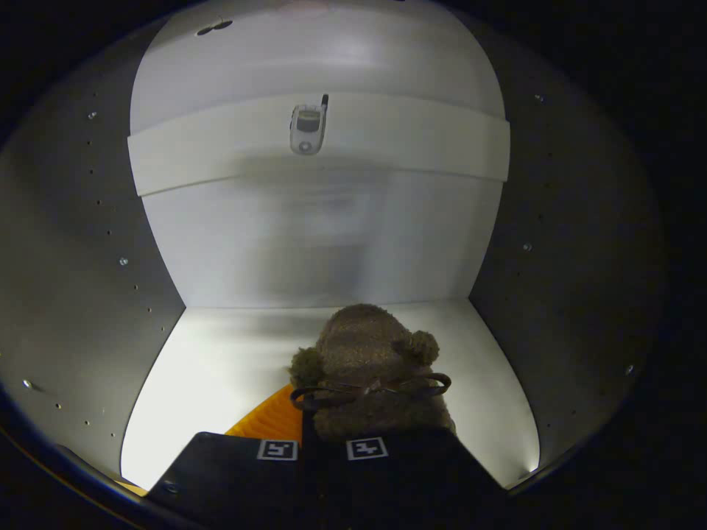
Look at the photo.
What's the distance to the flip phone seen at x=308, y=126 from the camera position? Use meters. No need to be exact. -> That's 0.15 m.
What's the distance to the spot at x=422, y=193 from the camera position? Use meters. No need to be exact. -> That's 0.19 m.
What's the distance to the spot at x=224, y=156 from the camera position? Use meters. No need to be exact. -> That's 0.15 m.
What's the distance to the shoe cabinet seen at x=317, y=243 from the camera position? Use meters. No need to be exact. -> That's 0.21 m.
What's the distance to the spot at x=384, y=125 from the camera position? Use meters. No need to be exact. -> That's 0.16 m.
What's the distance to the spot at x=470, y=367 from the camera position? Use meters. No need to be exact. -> That's 0.18 m.
